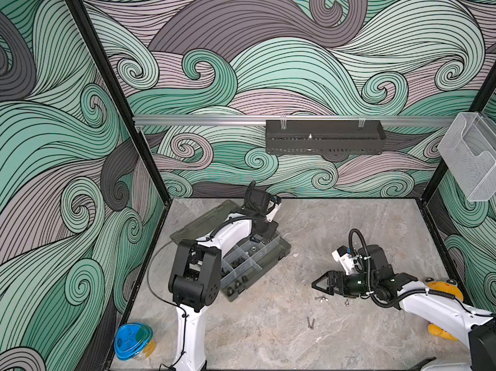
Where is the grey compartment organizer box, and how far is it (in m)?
(253, 257), 0.978 m
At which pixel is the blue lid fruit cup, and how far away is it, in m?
(133, 340), 0.744 m
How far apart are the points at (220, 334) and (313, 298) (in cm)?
32.3
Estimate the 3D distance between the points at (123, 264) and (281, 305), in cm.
57.4
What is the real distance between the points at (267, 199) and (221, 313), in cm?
40.8
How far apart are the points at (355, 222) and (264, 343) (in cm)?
60.8
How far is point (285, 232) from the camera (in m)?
1.12
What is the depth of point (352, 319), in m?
0.89
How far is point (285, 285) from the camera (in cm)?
96.7
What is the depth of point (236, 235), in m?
0.67
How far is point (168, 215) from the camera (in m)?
1.18
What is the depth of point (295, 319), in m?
0.89
